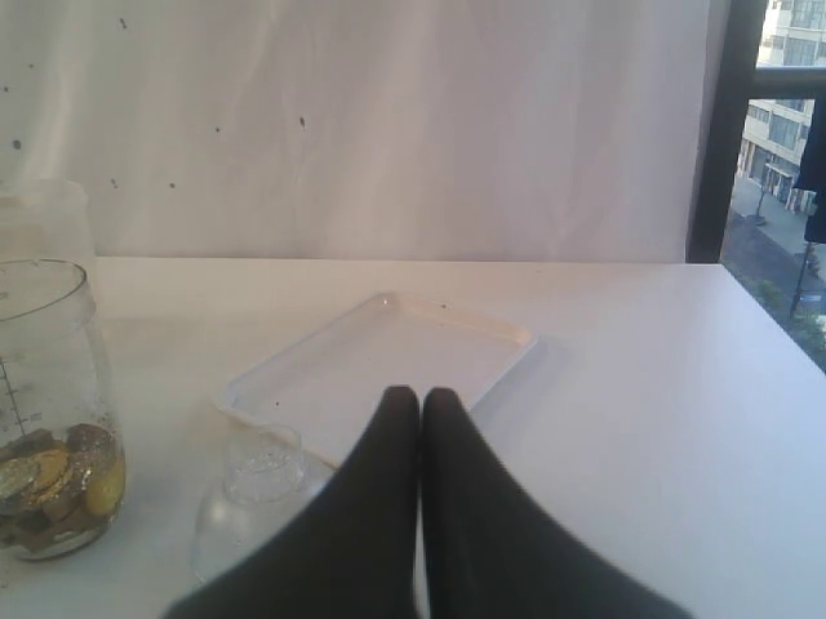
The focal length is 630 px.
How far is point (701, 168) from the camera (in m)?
0.708
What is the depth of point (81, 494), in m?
0.353
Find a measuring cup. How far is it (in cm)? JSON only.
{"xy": [61, 445], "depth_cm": 34.0}
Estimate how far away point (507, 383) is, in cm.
51.1
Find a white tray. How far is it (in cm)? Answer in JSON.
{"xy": [323, 386], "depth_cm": 51.2}
